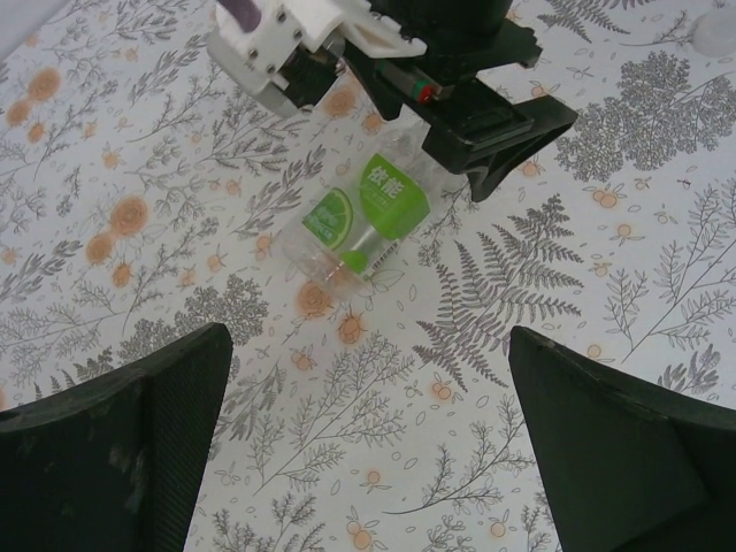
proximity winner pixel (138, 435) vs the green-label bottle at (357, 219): pixel (138, 435)
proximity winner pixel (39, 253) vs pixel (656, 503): pixel (656, 503)
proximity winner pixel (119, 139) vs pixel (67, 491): pixel (67, 491)
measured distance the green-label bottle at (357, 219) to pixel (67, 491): 25 cm
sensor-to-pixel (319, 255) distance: 31 cm
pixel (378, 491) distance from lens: 32 cm
